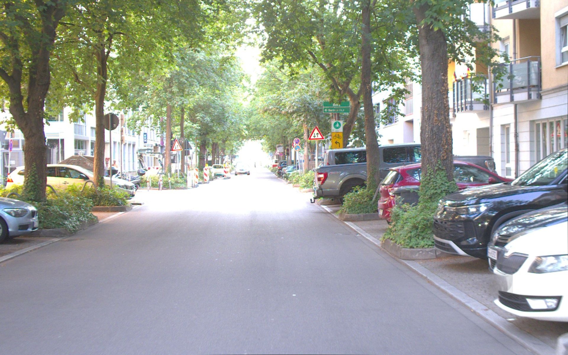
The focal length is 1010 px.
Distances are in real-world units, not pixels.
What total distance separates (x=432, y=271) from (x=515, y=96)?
20320 millimetres

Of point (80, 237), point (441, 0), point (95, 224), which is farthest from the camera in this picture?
point (95, 224)

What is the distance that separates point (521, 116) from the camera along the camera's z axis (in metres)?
35.4

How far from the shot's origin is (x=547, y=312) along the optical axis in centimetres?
861

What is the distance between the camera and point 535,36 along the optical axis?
3421 centimetres

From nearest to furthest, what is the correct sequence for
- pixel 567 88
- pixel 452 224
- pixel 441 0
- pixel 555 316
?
pixel 555 316 < pixel 452 224 < pixel 441 0 < pixel 567 88

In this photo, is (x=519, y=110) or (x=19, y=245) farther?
(x=519, y=110)

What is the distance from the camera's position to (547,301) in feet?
27.9

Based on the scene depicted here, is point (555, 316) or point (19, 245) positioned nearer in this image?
point (555, 316)

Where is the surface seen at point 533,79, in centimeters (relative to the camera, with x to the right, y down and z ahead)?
(802, -299, 3229)

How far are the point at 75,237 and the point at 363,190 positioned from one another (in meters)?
8.97

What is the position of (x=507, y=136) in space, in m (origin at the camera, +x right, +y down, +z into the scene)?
(8.33, -1.37, 37.48)

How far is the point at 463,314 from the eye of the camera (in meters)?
10.5

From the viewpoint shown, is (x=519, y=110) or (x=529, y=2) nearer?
(x=529, y=2)

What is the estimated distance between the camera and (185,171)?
73.4 meters

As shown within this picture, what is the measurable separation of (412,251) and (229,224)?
9912mm

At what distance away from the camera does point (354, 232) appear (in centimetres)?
2280

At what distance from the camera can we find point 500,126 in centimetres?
3809

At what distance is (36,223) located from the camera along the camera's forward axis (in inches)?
822

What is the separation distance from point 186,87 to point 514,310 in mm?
49588

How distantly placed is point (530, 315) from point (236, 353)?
2601 mm

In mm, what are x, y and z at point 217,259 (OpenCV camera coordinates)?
(-1030, 1359, 16192)

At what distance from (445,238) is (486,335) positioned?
534 cm
